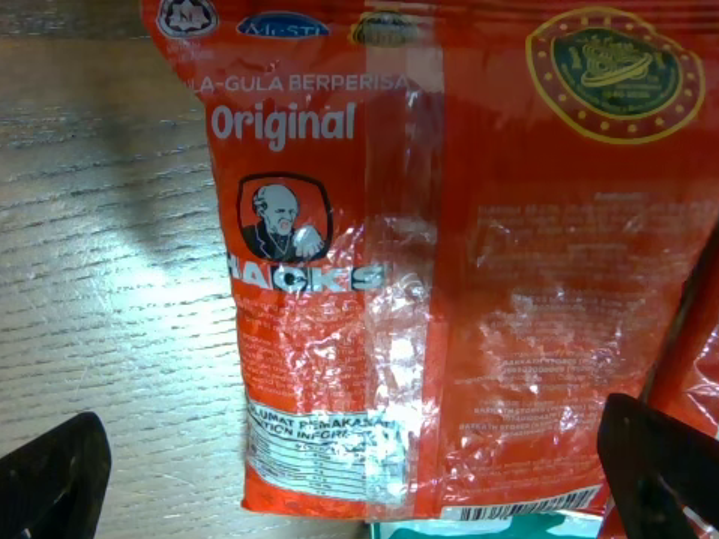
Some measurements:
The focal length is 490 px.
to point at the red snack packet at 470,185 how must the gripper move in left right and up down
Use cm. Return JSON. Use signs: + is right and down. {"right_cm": 2.2, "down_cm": -5.0}
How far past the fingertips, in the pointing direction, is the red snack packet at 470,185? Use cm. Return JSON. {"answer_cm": 0.7}
